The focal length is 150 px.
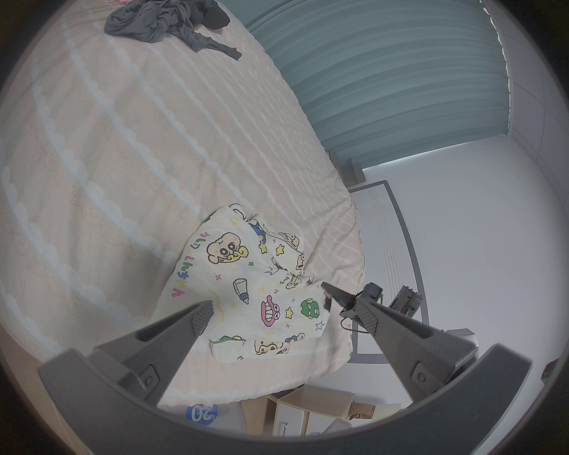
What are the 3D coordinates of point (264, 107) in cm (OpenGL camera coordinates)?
(-6.7, 41.1, -44.3)

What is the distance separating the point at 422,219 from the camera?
93.0 cm

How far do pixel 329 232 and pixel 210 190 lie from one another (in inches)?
21.91

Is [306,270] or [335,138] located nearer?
[306,270]

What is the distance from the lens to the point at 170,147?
16.8cm

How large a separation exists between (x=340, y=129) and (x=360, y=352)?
1.804 metres

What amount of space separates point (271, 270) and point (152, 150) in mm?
233

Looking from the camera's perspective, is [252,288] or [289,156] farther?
[289,156]

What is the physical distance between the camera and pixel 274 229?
0.339 m

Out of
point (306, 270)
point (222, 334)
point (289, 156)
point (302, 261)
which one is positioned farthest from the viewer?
point (289, 156)

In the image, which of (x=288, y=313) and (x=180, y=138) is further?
(x=288, y=313)

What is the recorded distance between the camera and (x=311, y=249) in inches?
19.22

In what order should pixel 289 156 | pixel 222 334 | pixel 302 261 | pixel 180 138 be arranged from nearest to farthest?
pixel 222 334
pixel 180 138
pixel 302 261
pixel 289 156

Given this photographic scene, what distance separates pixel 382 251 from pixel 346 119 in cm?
121.2

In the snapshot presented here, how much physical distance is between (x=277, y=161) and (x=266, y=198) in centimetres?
15.6

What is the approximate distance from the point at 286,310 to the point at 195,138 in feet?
1.070

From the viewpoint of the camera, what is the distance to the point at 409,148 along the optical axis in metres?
1.275

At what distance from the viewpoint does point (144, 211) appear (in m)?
0.134

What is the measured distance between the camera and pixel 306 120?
951mm

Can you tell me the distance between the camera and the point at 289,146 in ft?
1.755

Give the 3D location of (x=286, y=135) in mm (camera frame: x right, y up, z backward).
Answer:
(8, 357, -537)

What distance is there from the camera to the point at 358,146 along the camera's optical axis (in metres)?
1.425

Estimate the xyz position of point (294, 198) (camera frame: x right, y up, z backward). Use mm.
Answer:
(30, 87, -459)
